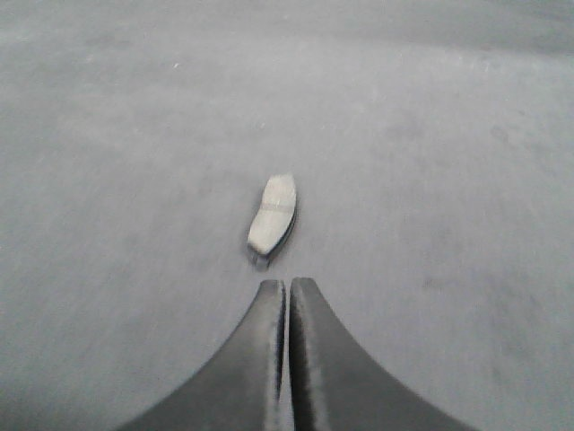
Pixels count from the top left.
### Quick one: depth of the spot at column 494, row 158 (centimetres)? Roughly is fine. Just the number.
49

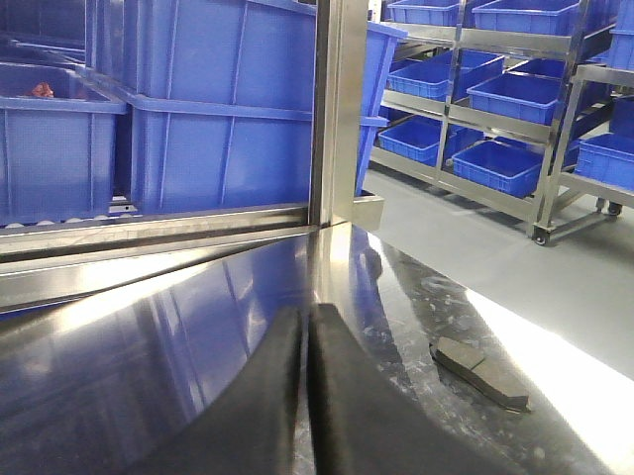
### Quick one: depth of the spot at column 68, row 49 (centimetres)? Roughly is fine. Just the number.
120

